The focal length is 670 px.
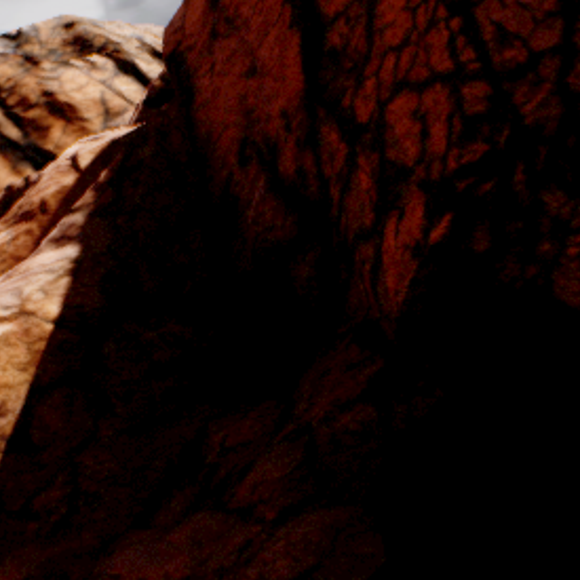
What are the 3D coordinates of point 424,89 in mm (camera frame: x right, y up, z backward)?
(2033, 3120, -11042)

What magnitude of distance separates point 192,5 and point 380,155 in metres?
7.81

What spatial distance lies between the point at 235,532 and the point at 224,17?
11659 millimetres

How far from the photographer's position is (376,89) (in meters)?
11.8

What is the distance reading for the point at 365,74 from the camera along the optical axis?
12.1m

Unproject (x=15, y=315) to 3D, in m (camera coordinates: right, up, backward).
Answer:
(-5.31, -0.49, -12.44)

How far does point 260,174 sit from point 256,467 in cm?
682

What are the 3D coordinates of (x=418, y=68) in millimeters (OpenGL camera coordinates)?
(1965, 3507, -11225)

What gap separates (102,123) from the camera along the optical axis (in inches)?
1471

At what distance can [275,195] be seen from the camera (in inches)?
555

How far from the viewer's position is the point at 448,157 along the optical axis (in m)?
10.4

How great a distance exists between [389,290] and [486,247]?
156 centimetres

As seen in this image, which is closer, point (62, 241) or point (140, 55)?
point (62, 241)

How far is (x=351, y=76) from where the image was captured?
1236 cm

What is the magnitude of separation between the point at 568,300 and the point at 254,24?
29.1 ft

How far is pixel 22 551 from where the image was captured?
10341 millimetres

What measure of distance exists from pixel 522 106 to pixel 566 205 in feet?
5.13

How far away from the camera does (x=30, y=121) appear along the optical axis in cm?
3684

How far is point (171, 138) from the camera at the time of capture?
15.8m
